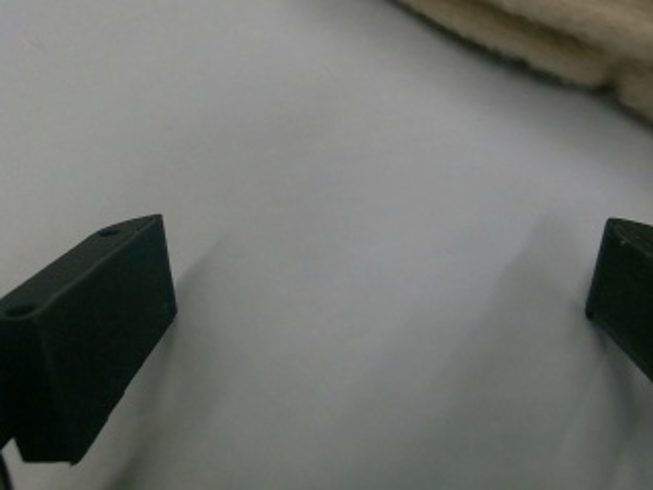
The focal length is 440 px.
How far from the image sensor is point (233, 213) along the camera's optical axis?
0.368 ft

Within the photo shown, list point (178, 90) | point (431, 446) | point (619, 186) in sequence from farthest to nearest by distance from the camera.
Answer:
point (178, 90)
point (619, 186)
point (431, 446)

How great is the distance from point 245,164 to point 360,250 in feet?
0.127

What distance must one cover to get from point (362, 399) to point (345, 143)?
6.5cm

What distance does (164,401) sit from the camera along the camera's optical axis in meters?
0.095

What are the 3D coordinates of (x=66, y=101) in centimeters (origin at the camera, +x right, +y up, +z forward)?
(-7.4, 4.1, 13.0)

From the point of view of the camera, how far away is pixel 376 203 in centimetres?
11.1

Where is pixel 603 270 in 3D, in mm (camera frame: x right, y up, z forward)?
(50, -5, 76)

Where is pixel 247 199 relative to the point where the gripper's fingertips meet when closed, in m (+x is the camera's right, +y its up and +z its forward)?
(-0.036, 0.014, 0.003)

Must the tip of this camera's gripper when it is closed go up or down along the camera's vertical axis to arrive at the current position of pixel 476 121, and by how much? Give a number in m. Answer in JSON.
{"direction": "up", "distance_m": 0.036}

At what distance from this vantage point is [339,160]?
117 millimetres

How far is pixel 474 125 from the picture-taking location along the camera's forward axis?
0.120m

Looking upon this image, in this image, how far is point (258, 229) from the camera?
11.0cm

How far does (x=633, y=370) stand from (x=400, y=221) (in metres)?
0.060

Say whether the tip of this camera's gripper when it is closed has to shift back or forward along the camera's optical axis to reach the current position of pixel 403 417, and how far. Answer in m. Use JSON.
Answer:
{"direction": "back", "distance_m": 0.021}

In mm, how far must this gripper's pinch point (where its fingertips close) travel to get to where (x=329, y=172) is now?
27

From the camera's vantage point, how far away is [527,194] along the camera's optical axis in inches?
4.32

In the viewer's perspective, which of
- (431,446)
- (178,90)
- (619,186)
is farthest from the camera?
(178,90)

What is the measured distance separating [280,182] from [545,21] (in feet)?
0.269

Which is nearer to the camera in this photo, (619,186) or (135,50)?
(619,186)

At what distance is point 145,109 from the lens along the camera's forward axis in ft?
0.419

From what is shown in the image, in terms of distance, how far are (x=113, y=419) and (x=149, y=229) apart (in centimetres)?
4.3

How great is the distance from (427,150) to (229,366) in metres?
0.073

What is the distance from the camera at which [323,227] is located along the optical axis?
4.30 inches

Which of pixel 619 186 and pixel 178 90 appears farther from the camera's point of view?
pixel 178 90

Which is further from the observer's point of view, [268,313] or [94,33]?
[94,33]

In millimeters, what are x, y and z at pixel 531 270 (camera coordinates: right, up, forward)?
(48, -6, 101)
